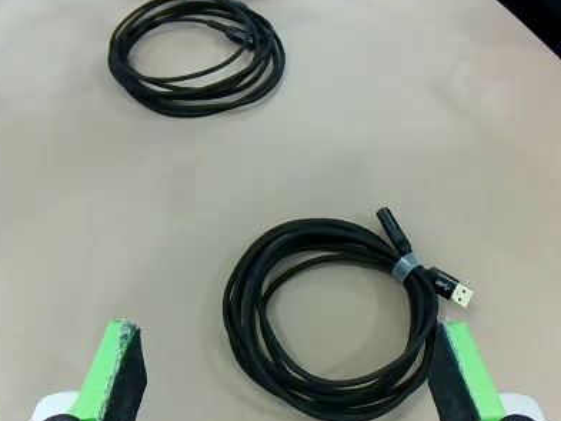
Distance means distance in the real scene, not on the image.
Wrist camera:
The spot at (330, 279) lies at a distance from the spot at (223, 110) of about 6.7 inches.
The range from the camera to the spot at (196, 30) is 18.7 inches.
The camera is separated from the spot at (200, 14) by 19.1 inches.
Seen from the camera, the spot at (300, 420) lies at a depth of 11.5 inches.
The image puts the spot at (287, 316) at a depth of 12.9 inches.
The distance of the spot at (200, 14) from the spot at (300, 420) is about 15.3 inches.
